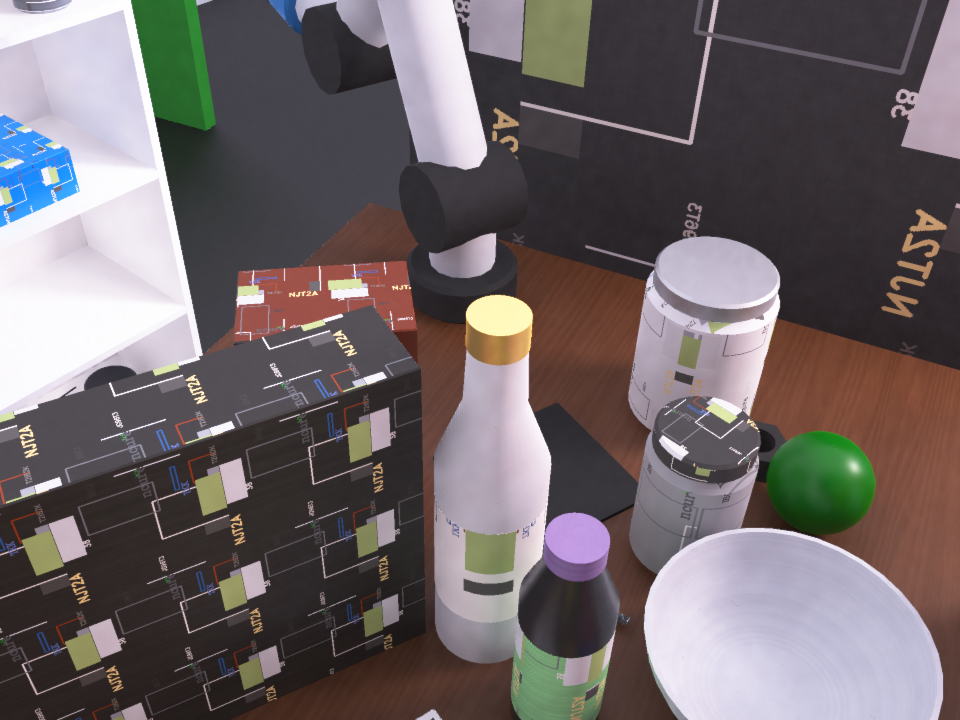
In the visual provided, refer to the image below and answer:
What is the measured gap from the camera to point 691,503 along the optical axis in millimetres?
568

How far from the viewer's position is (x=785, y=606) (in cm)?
59.0

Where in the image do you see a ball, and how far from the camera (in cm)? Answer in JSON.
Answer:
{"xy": [821, 483], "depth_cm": 61.1}

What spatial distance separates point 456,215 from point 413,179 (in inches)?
1.88

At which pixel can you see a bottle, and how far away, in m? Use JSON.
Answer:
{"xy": [565, 624], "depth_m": 0.464}

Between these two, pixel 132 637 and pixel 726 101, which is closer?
pixel 132 637

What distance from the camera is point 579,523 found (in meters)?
0.463

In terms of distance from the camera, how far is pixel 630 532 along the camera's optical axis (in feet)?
2.084

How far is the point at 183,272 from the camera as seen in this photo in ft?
4.728

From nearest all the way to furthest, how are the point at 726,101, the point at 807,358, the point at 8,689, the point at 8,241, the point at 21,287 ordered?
the point at 8,689, the point at 807,358, the point at 726,101, the point at 8,241, the point at 21,287

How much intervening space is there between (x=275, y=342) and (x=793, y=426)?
1.395 ft

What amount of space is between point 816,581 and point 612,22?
1.654 feet

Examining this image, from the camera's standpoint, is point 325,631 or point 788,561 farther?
point 788,561

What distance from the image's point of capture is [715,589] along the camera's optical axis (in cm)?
58.8

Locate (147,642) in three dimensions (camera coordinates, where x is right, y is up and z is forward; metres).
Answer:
(-0.158, -0.134, 0.472)

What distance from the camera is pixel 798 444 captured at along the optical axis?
631 millimetres

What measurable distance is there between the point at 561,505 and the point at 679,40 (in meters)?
0.420

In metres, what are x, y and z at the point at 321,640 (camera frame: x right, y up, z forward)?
(-0.086, -0.153, 0.540)

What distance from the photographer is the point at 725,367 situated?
25.94 inches
